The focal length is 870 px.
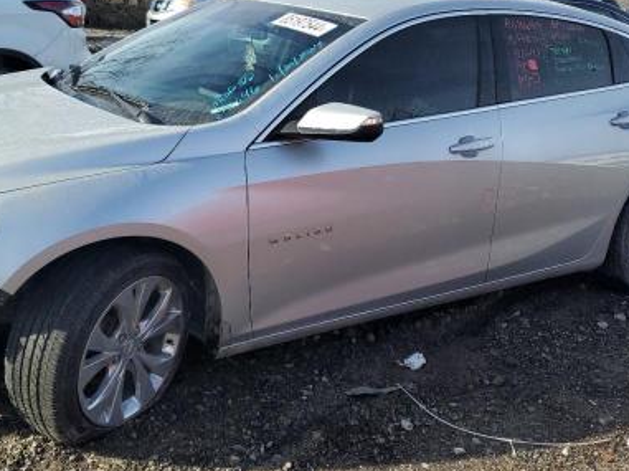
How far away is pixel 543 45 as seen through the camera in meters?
4.32

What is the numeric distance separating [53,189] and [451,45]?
1.98 metres

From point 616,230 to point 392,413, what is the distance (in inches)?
74.9

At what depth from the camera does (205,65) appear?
3.70 m

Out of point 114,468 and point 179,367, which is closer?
point 114,468

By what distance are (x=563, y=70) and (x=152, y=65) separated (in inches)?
80.2

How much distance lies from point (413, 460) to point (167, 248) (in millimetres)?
1210

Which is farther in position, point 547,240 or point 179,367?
point 547,240

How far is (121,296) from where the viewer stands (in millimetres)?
3024

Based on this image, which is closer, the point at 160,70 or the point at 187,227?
the point at 187,227

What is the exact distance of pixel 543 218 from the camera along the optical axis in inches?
169

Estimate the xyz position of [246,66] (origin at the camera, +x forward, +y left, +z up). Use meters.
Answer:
(3.60, 0.28, 0.71)

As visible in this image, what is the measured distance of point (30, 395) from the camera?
116 inches

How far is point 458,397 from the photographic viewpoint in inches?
150

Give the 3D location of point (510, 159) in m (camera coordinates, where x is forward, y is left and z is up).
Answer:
(4.02, -0.89, 0.35)

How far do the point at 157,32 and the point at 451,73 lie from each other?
1.49 metres

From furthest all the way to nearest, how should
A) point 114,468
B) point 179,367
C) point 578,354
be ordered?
point 578,354 > point 179,367 > point 114,468

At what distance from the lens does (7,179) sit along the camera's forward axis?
111 inches

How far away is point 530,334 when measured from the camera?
446 cm

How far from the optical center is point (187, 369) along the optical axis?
12.2 ft

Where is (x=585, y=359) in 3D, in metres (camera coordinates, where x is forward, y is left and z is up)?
(4.28, -1.29, -0.59)

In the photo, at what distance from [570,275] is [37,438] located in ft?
10.7

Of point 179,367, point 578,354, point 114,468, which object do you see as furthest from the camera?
point 578,354
